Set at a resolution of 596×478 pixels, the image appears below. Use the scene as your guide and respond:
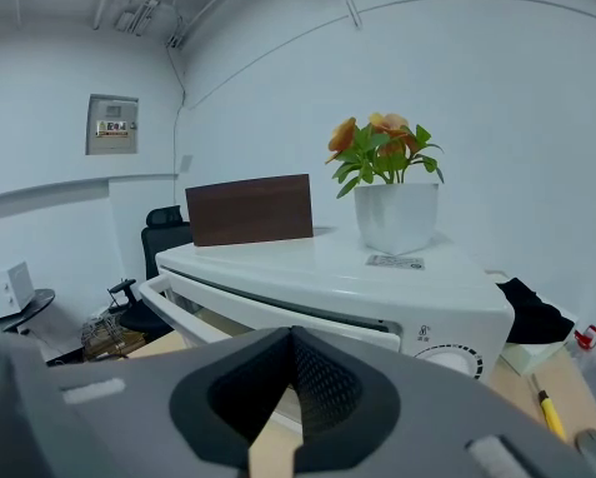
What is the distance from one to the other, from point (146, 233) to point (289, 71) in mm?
1678

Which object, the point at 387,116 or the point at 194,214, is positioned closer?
the point at 387,116

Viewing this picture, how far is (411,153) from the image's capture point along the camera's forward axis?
0.512ft

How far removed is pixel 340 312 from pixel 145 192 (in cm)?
203.0

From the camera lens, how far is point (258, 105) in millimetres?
1116

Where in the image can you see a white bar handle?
[175, 312]

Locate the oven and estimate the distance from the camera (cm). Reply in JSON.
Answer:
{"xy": [394, 285], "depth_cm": 12.2}

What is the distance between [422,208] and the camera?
0.157 metres

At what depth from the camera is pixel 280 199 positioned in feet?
0.916

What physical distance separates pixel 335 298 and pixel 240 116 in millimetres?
1507

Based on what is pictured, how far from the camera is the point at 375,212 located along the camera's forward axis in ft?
0.571

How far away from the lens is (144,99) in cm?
125.3

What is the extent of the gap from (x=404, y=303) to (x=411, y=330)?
0.065 feet

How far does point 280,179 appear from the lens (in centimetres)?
27.3

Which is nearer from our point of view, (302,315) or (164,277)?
(302,315)

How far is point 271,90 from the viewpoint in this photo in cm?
103.6

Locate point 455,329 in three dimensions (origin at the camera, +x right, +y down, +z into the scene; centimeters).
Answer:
(9.5, 5.4, 8.9)

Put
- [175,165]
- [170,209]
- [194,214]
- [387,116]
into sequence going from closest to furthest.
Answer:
[387,116] < [194,214] < [170,209] < [175,165]

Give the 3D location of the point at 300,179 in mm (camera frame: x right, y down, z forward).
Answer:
(4, -88, 274)
